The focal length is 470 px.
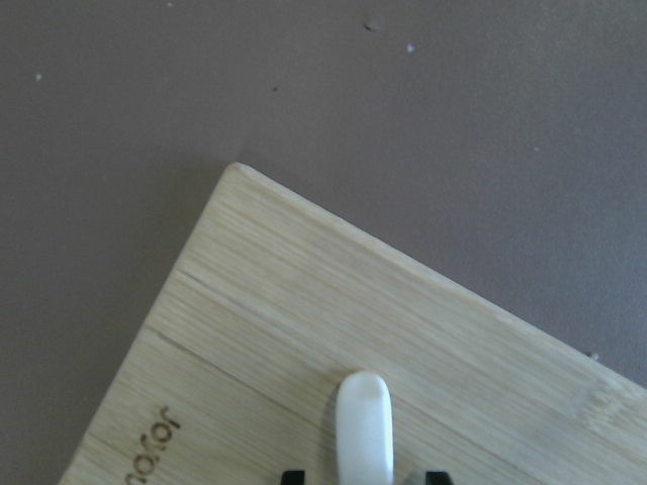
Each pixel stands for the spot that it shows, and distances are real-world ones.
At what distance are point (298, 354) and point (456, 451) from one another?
60 millimetres

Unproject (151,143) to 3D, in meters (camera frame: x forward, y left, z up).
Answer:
(0.173, 0.064, 0.036)

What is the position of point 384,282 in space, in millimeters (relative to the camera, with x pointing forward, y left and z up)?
(151, -19, -13)

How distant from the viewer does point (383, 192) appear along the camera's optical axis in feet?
0.547

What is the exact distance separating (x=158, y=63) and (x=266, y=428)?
0.136m

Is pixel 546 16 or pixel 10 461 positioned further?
pixel 10 461

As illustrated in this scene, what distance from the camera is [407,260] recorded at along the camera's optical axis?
153 millimetres

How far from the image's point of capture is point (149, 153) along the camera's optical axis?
17.4cm

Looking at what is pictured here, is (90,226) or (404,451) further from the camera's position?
(90,226)

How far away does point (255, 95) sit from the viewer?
169mm

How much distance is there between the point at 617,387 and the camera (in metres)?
0.147

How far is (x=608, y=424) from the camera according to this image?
148 mm

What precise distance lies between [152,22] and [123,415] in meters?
0.141

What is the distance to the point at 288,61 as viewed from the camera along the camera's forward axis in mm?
167

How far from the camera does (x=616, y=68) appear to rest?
0.516ft

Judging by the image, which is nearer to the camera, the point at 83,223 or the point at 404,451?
the point at 404,451

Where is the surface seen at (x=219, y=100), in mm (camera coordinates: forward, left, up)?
(170, 38, 51)

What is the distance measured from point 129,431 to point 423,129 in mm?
147

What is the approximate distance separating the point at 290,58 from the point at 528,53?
8.2 centimetres

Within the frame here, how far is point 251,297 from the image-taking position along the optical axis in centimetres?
15.5

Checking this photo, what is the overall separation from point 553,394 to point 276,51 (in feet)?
0.489
